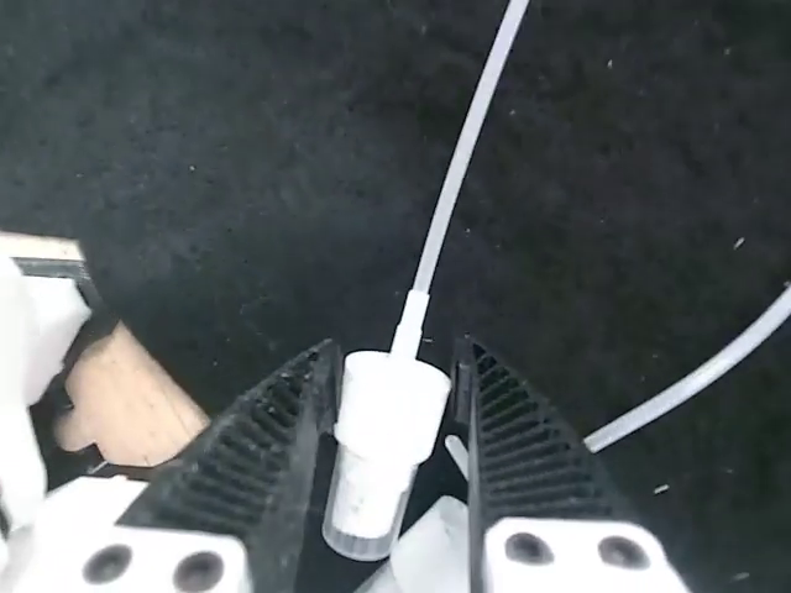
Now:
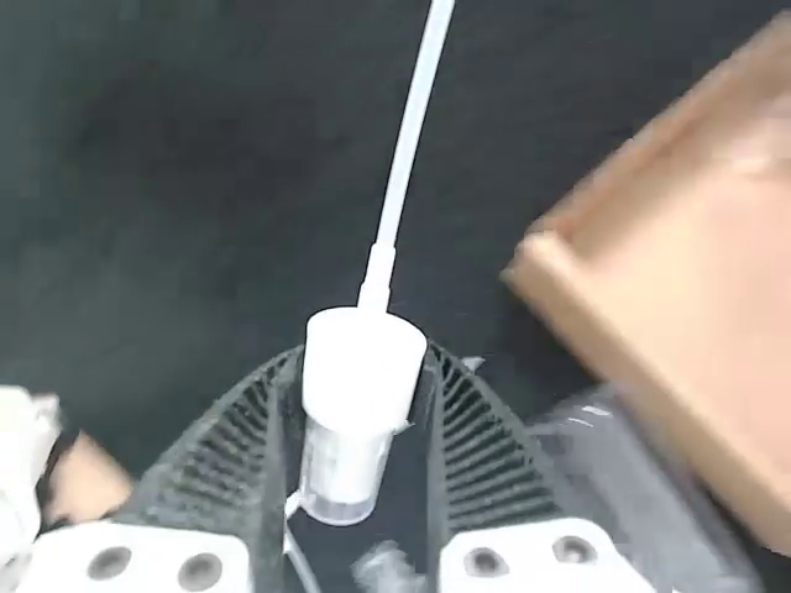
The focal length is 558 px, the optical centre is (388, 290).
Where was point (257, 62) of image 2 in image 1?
out of view
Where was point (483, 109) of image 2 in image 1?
out of view
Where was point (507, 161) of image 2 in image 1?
out of view
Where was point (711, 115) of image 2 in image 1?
out of view
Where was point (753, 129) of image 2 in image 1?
out of view
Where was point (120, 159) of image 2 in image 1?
out of view
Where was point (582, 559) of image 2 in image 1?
on the gripper
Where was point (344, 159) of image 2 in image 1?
out of view
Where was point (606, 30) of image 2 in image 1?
out of view
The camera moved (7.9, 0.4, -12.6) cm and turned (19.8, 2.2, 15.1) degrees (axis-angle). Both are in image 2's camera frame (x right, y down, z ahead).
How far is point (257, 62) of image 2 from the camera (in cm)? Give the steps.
Same point in image 1: out of view, so can't triangulate
Depth: about 27.6 cm
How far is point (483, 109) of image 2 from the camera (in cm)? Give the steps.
Same point in image 1: out of view, so can't triangulate
Depth: about 26.4 cm
